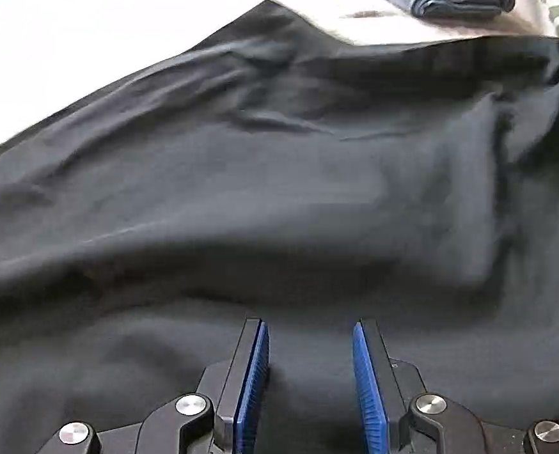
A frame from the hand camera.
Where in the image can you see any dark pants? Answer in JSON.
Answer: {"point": [292, 188]}
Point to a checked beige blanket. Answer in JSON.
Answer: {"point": null}
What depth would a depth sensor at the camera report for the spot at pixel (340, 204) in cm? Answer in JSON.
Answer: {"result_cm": 16.8}
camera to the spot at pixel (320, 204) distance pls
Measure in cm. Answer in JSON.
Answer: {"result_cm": 16.5}
